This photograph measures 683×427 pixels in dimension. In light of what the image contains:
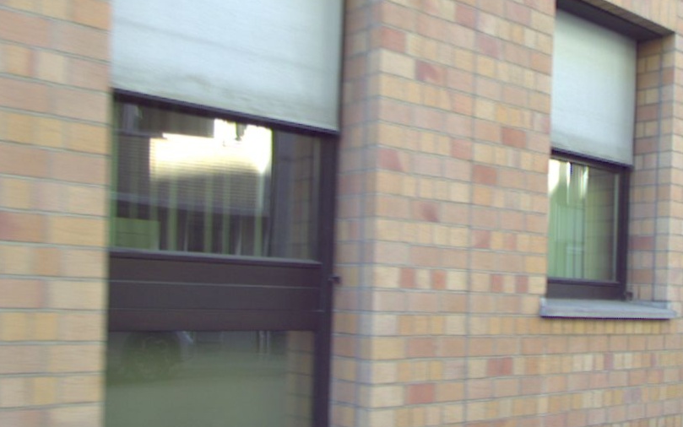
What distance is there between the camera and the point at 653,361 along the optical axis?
6.20 meters

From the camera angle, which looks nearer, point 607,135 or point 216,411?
point 216,411

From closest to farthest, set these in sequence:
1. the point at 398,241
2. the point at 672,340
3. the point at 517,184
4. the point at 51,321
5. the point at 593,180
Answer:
the point at 51,321
the point at 398,241
the point at 517,184
the point at 672,340
the point at 593,180

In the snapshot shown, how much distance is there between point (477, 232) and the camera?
5034mm

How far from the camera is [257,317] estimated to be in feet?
14.6

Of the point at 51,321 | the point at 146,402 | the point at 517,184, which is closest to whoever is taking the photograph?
the point at 51,321

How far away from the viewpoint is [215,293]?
4.29 meters

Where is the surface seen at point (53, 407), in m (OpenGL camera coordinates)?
(-1.17, -0.76, -3.39)

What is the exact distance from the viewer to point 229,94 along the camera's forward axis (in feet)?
14.3

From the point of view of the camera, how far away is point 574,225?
6.49 meters

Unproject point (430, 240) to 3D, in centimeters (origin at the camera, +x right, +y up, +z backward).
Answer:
(51, -16, -478)

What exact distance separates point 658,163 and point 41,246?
490 centimetres

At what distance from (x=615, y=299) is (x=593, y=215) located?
2.97ft

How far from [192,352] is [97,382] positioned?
0.52m

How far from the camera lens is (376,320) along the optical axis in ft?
14.8

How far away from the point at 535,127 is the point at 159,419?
2915mm

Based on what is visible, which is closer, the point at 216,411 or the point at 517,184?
the point at 216,411

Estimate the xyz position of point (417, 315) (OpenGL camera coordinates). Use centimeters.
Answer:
(43, -55, -467)

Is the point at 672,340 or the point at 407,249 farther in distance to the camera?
the point at 672,340

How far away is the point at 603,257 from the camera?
6.83 meters

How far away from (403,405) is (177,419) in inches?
48.5

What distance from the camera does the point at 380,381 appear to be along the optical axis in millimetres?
4500

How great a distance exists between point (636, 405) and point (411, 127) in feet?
9.35
